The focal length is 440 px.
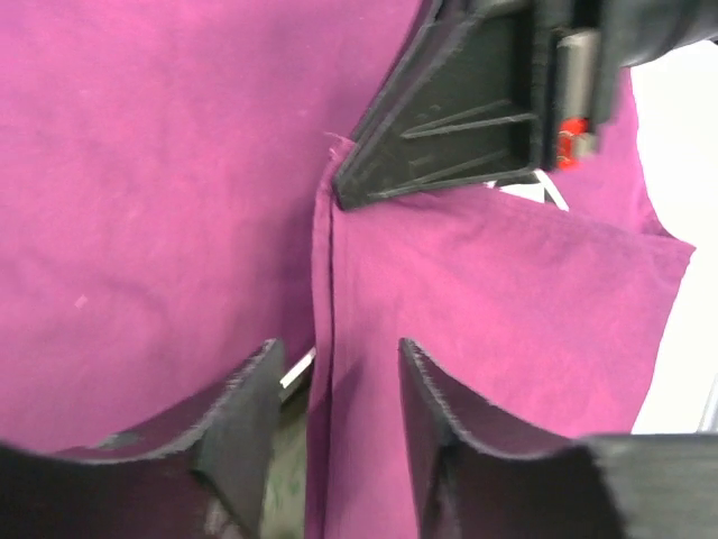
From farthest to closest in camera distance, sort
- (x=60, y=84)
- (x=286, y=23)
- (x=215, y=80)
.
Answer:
(x=286, y=23), (x=215, y=80), (x=60, y=84)

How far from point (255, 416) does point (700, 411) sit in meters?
0.418

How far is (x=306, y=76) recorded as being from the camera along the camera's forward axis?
0.230 meters

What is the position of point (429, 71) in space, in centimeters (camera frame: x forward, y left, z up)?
(15.0, -2.2, 7.0)

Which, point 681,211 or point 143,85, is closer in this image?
point 143,85

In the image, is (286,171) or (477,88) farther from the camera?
(286,171)

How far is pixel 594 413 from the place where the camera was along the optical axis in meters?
0.229

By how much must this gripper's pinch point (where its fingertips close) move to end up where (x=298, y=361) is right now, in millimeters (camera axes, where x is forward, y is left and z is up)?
(49, 22, -15)

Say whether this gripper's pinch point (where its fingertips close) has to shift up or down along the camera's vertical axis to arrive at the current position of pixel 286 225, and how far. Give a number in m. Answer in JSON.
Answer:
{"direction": "up", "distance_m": 0.047}

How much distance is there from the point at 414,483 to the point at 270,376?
0.049m

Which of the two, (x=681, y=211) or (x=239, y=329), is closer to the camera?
(x=239, y=329)

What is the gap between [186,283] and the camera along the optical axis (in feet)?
0.595

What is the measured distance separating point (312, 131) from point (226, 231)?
7.2 centimetres

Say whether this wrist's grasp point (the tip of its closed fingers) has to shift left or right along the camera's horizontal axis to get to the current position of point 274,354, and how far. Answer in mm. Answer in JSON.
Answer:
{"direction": "left", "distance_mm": 20}

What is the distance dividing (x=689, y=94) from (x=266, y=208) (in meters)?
0.521

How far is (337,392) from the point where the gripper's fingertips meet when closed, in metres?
0.036

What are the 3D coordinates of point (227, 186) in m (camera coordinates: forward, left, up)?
(0.198, 0.063, 0.039)

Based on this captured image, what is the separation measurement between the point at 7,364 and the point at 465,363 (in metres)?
0.174

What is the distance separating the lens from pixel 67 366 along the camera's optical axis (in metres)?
0.156

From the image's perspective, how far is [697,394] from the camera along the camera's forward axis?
373 mm

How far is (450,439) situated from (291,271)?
0.476 feet

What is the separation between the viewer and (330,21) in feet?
0.801

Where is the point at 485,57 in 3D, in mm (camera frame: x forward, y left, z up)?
(154, -42, 77)

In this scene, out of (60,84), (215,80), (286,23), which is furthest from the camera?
(286,23)

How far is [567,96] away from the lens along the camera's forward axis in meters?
0.151

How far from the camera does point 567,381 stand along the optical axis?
223mm

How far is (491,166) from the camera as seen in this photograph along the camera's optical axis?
0.177 m
